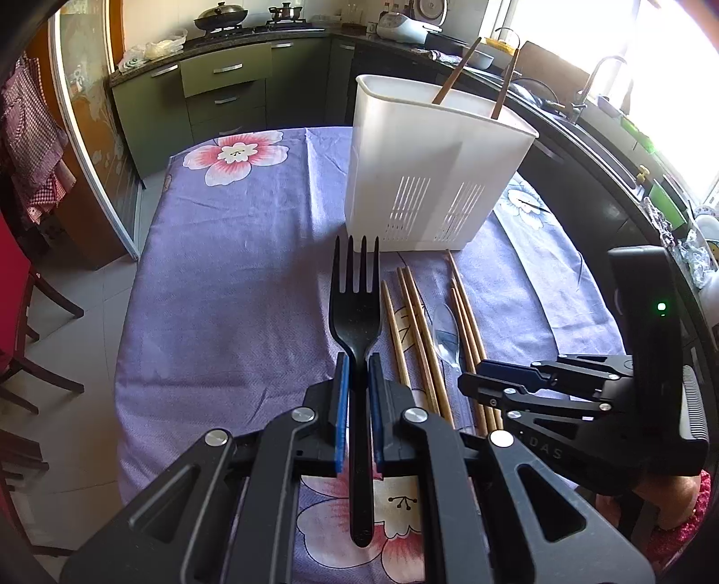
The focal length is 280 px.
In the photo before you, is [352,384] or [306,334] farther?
[306,334]

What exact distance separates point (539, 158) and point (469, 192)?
659 mm

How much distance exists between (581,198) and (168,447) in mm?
931

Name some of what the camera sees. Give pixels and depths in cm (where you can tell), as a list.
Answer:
- white utensil caddy (432, 166): 18.3 cm
- clear plastic spoon (447, 335)
- black plastic fork (356, 306): 13.5 cm
- worktop (225, 288): 23.0 cm

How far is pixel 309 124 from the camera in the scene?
1595 millimetres

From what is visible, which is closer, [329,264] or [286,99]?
[329,264]

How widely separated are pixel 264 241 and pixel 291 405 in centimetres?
16.0

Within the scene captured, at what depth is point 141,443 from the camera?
0.478ft

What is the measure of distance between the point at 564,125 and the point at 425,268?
989 mm

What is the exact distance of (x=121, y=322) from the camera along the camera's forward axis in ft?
2.82

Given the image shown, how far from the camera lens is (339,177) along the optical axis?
331 mm

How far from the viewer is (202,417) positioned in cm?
17.1

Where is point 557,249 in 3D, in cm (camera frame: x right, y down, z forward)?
(30.0, -6.7, 33.1)

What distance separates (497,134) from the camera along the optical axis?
6.19 inches

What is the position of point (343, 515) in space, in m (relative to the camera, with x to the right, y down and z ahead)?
(-0.010, 0.156, 0.149)

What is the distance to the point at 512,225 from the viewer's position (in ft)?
1.11

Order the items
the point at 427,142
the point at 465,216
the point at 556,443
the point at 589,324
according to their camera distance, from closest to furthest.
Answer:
the point at 556,443 → the point at 427,142 → the point at 465,216 → the point at 589,324

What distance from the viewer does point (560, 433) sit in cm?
9.1
